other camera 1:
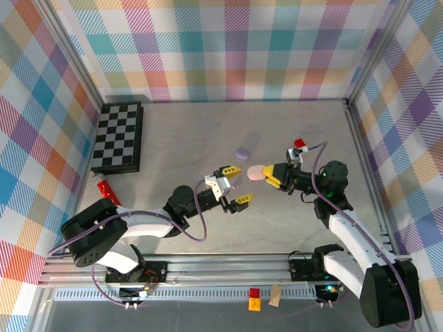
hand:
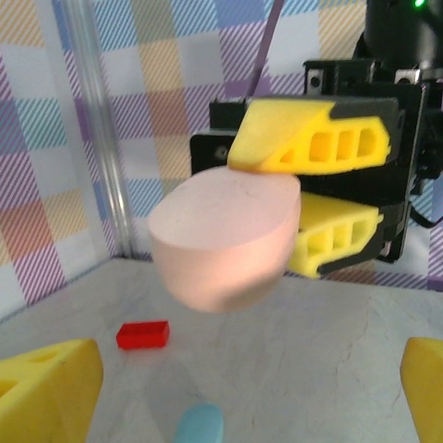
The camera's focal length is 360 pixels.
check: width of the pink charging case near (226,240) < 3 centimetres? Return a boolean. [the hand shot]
false
